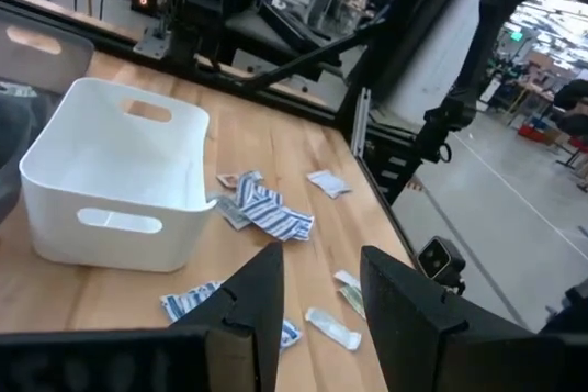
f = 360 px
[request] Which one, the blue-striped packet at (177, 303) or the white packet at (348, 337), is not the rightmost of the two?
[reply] The blue-striped packet.
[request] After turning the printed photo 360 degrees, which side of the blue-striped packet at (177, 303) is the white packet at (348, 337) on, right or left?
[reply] Right.
